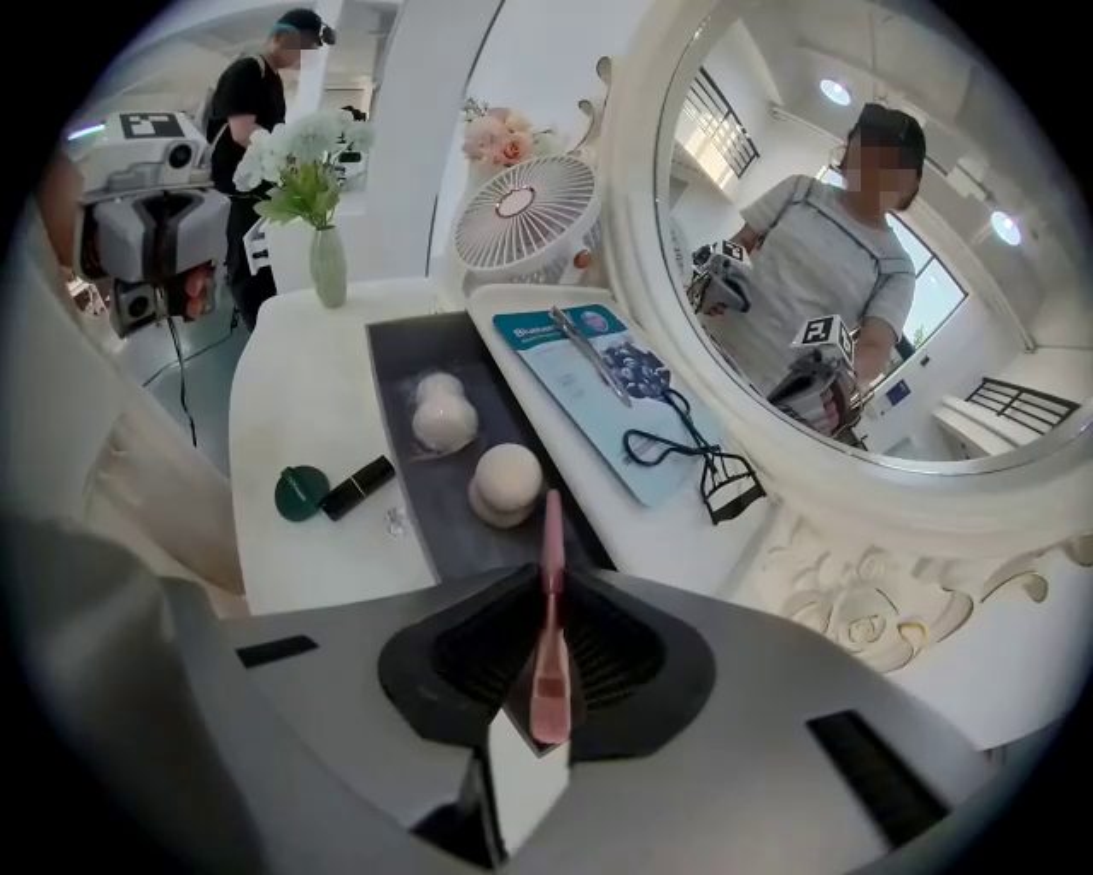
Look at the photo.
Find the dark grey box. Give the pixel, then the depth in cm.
(397,351), 15.9 cm
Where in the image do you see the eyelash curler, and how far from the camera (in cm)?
(704,452), 14.1 cm
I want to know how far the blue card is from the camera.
15.4 cm
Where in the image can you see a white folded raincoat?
I can't find the white folded raincoat in this picture.
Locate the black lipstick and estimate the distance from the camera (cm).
(361,487), 19.7 cm
